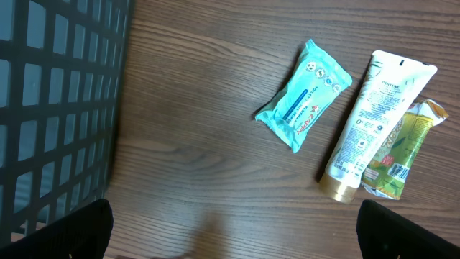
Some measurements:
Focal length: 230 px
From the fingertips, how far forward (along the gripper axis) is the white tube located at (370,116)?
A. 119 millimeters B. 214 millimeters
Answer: B.
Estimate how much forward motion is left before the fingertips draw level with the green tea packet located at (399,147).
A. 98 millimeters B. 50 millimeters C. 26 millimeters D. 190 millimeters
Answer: D.
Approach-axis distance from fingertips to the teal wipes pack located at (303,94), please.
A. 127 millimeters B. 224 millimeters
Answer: B.
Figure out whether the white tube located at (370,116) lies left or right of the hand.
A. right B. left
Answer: A.
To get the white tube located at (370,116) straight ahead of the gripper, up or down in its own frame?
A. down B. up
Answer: A.
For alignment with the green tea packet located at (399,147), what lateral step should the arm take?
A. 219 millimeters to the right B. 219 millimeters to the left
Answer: A.
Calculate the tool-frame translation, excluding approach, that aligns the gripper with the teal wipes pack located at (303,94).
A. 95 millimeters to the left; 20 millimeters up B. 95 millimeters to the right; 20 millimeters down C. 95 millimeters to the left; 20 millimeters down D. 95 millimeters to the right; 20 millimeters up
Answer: B.
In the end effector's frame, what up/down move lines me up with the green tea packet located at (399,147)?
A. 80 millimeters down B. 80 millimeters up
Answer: A.
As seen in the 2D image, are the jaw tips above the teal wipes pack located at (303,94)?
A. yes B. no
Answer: B.
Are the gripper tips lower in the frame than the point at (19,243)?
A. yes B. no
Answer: B.
